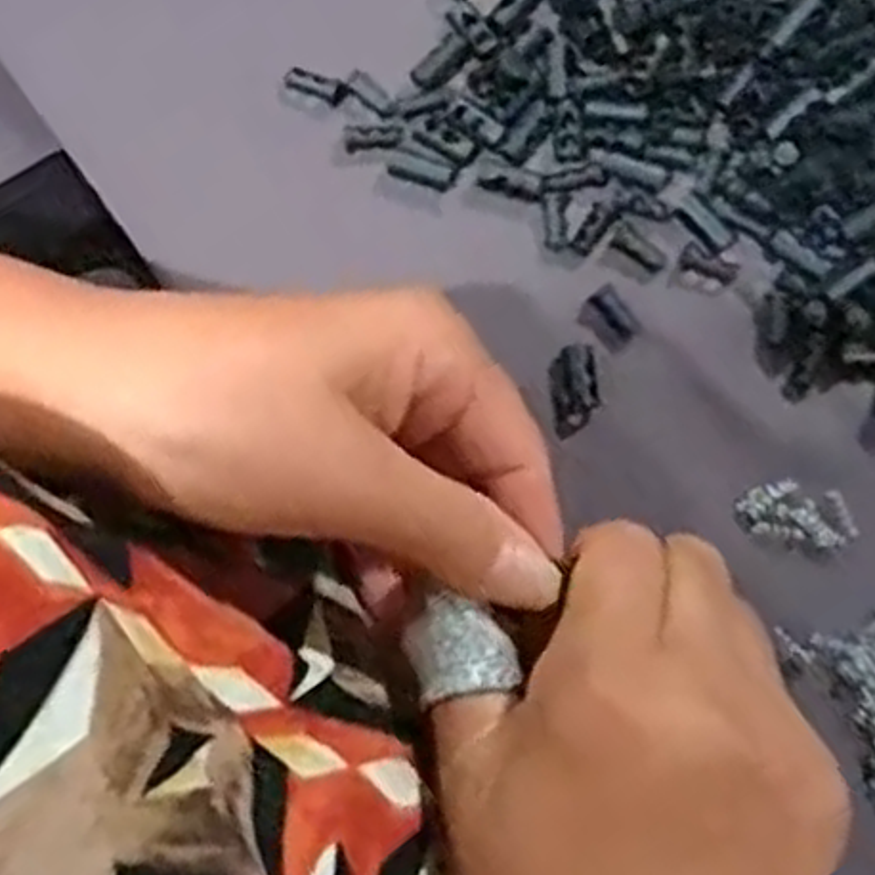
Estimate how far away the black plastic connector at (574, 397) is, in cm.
34.7
